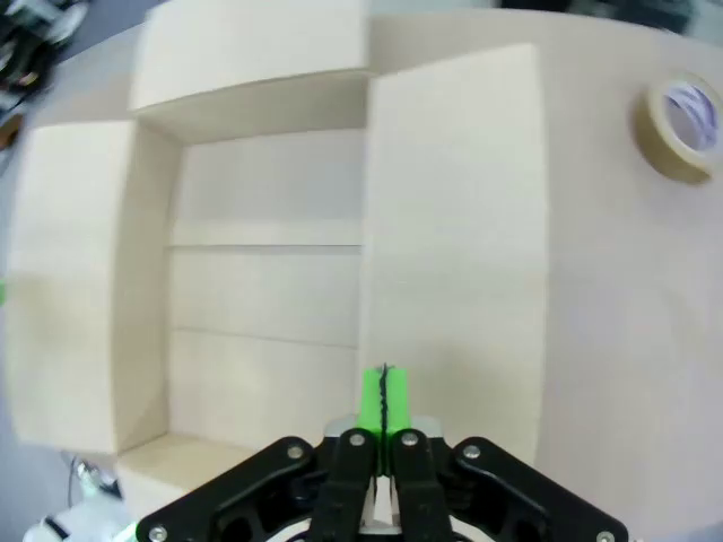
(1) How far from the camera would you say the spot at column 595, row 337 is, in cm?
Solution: 33.5 centimetres
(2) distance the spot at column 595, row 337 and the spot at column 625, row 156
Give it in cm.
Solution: 18.5 centimetres
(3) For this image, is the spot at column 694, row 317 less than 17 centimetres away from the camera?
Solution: no
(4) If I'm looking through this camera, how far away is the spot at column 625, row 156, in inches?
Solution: 13.1 inches
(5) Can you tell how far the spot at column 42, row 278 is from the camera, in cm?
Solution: 31.3 centimetres
